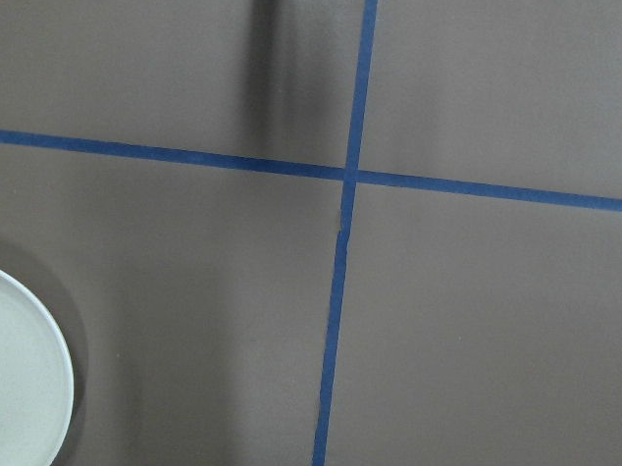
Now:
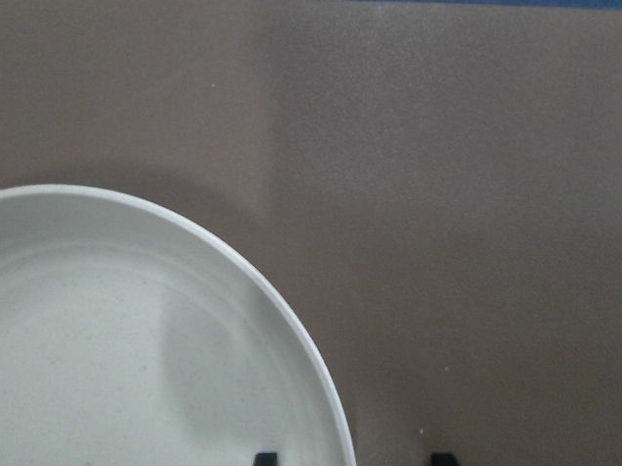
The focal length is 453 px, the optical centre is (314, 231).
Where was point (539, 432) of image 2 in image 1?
[171, 351]
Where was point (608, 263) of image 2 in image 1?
[201, 279]
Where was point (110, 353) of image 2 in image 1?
out of view
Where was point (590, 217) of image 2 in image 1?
[194, 258]
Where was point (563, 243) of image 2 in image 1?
[182, 270]
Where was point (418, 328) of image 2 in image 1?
[118, 308]
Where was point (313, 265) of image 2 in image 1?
[68, 279]
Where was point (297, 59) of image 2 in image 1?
[58, 179]
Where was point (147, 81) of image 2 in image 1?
out of view
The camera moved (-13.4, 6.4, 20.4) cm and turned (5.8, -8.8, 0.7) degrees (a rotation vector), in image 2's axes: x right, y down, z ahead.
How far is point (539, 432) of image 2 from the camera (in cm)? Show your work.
Match in image 1: (171, 351)
Lens distortion: small
Corrected for the turn = (171, 351) rotated by (-5.8, 8.8, -0.7) degrees = (243, 398)
Shift in x = 243 - 539 = -296 px
Pixels from centre = 243 - 314 = -71 px
Depth = (focal length * move right - pixels from centre * move ahead) / shift = (453 * (-13.4) - (-71) * 20.4) / (-296) = (-6070.2 - (-1448.4)) / (-296) = -4621.8 / (-296) = 15.6 cm
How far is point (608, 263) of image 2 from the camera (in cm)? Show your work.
Match in image 1: (201, 279)
Lens distortion: small
Corrected for the turn = (201, 279) rotated by (-5.8, 8.8, -0.7) degrees = (272, 325)
Shift in x = 272 - 608 = -336 px
Pixels from centre = 272 - 314 = -42 px
Depth = (focal length * move right - pixels from centre * move ahead) / shift = (453 * (-13.4) - (-42) * 20.4) / (-336) = (-6070.2 - (-856.8)) / (-336) = -5213.4 / (-336) = 15.5 cm
